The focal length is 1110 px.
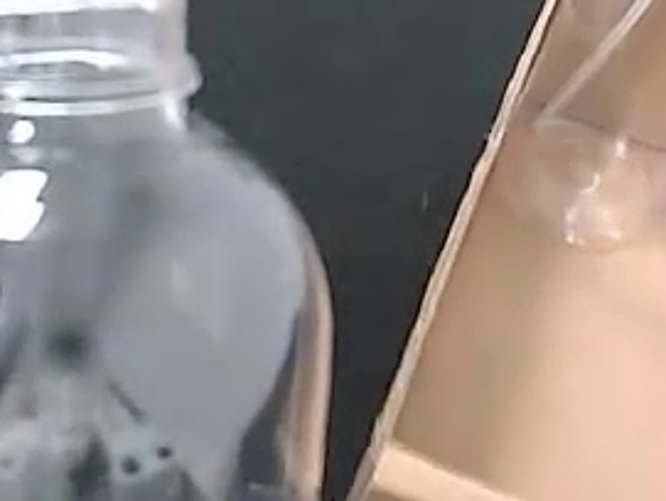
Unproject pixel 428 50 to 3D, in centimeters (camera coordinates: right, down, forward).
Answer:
(2.4, -5.2, 30.8)

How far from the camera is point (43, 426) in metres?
0.115

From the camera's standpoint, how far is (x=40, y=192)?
115 mm

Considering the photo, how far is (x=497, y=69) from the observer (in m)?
0.306

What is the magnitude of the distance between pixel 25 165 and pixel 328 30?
19.9 centimetres

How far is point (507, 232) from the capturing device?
10.86 inches

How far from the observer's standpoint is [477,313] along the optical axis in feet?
0.861

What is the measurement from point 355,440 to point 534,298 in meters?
0.057

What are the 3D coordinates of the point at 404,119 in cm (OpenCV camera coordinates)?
(1.7, -3.3, 29.4)

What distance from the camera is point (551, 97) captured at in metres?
0.289

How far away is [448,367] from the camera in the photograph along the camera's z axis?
0.253 m

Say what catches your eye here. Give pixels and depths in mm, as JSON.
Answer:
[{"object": "open bottle", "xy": [72, 271], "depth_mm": 116}]

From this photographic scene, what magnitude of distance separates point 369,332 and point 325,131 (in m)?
0.058

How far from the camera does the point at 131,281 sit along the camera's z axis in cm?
11.9
